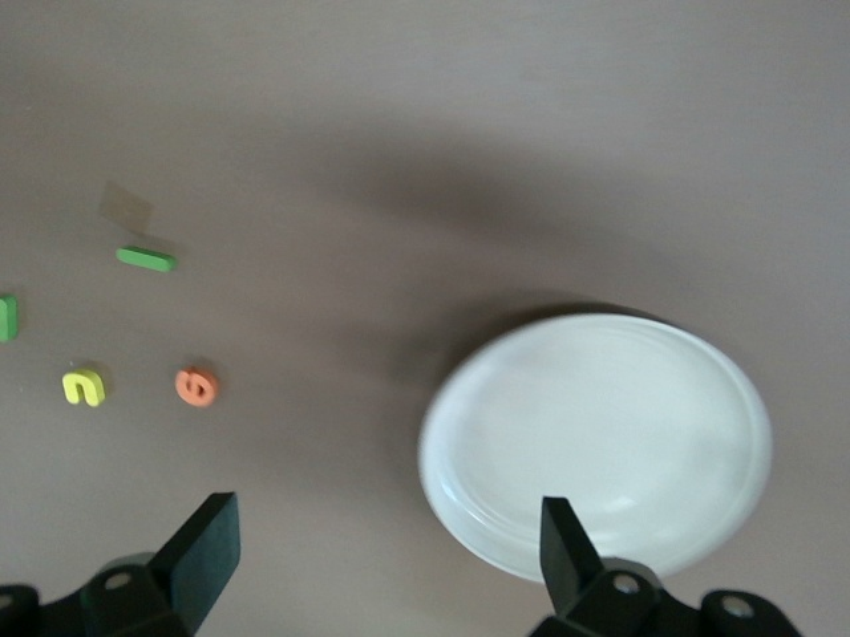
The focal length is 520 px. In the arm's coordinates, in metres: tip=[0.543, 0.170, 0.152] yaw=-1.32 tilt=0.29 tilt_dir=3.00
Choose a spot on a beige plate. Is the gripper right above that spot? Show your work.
Beige plate: at (598, 439)
Spot straight below the gripper: (436, 323)
Gap right in the picture ≈ 0.103 m
Gap up in the picture ≈ -0.075 m
Picture right, in the arm's axes = (cos(yaw), sin(yaw)) = (cos(-1.32), sin(-1.32)) = (0.248, -0.969)
Picture up, in the arm's axes = (-sin(yaw), cos(yaw)) = (0.969, 0.248)
Move = gap right · picture right + gap up · picture up = 0.103 · (0.248, -0.969) + (-0.075) · (0.969, 0.248) = (-0.047, -0.118) m
New position = tip + move = (0.543, 0.170) + (-0.047, -0.118) = (0.496, 0.052) m
Length of the move = √((-0.047)² + (-0.118)²) = 0.127 m
Lined up (within 0.02 m)? 0.127 ≥ 0.02, so no
